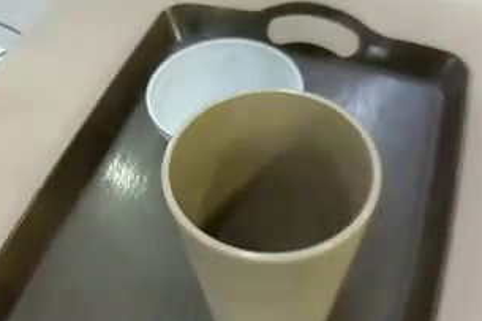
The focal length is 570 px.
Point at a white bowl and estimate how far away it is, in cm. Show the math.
Location: (204, 73)
Edges: (145, 105), (285, 53)
Size in pixels = √((285 - 145)² + (105 - 53)²) = 149 px
Physical size ≈ 11.3 cm
Distance = focal length × physical size / size in pixels = 570 × 11.3 / 149 = 43.2 cm
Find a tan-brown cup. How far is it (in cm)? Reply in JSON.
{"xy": [271, 176], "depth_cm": 29.2}
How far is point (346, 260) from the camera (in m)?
0.23
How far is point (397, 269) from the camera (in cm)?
36.9
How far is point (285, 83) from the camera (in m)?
0.42
